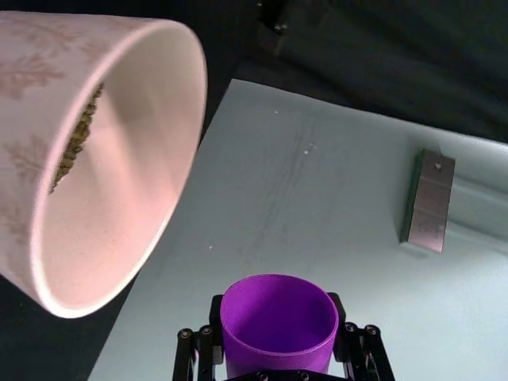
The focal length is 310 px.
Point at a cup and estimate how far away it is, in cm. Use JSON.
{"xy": [76, 241], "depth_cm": 16.5}
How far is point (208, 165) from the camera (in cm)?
80.6
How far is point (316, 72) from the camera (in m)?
0.800
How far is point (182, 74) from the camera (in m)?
0.163
